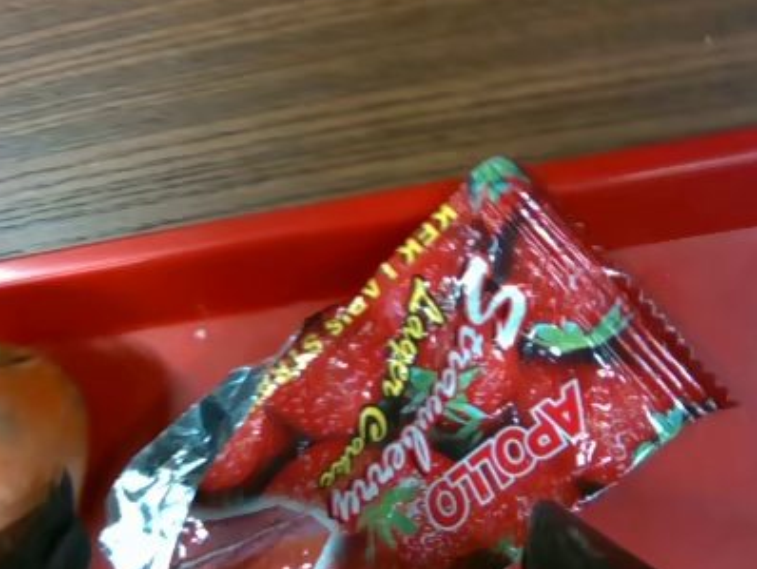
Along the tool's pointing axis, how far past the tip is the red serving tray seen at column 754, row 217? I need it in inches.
Approximately 1.2 in
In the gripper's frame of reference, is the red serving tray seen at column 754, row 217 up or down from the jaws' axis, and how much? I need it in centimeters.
Up by 4.1 cm
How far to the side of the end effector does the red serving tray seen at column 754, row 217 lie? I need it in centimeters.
Right by 7.8 cm
